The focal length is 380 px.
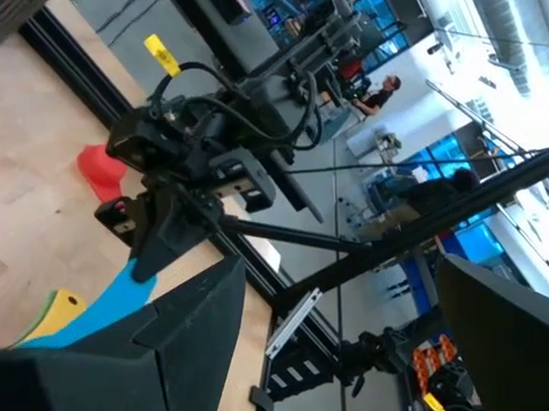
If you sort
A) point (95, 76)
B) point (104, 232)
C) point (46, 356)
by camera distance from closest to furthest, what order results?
point (46, 356) < point (104, 232) < point (95, 76)

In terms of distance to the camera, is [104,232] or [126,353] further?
[104,232]

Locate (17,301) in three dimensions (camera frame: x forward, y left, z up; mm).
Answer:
(375, 241, -91)

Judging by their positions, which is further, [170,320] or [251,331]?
[251,331]

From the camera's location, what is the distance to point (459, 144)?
4773mm

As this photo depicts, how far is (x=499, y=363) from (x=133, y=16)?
1403 mm

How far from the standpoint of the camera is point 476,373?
0.082 m

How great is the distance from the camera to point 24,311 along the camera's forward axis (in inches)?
14.77

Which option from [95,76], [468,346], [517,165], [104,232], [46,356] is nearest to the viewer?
[46,356]

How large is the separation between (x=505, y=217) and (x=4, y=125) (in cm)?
500.6

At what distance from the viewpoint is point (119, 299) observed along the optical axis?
285 mm

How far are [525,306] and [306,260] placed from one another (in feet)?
9.447

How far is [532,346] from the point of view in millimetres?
63

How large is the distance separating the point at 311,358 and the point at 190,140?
0.610 m

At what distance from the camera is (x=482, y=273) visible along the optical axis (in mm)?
84

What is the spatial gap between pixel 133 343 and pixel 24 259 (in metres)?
0.412

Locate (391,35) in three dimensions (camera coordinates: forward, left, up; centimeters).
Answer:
(474.1, -152.2, 222.1)

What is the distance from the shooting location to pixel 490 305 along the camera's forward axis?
0.076 m

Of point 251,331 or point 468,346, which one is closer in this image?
point 468,346

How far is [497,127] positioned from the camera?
4375mm

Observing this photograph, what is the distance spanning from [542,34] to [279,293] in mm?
4096

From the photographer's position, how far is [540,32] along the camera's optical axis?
3359mm

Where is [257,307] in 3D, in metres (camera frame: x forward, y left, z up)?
(0.708, 0.031, -0.192)
